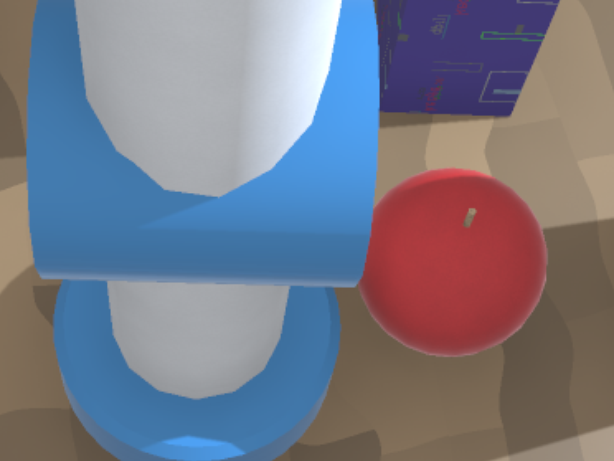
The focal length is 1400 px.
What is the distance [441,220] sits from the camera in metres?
0.488

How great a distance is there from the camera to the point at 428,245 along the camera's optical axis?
486mm

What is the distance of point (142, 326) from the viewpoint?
43.6 centimetres

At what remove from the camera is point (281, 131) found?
327 millimetres

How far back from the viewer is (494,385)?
0.531 metres

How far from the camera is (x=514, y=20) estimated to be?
0.520m

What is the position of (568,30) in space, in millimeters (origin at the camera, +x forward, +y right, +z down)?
(603, 109, -83)

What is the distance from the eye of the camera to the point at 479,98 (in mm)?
568

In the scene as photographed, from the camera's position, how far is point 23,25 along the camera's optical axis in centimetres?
58.3

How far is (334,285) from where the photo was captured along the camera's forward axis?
0.378 meters

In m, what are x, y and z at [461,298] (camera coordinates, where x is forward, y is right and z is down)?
(0.485, 0.053, 0.023)
